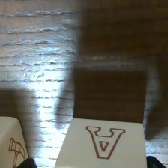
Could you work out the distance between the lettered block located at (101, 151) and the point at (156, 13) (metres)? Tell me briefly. Somewhere around 0.052 metres.
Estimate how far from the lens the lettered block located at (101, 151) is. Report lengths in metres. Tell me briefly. It's 0.086 metres away.
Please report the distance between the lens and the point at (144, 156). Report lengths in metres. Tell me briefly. I'd estimate 0.085 metres.
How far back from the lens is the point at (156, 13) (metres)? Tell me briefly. Roughly 0.084 metres.
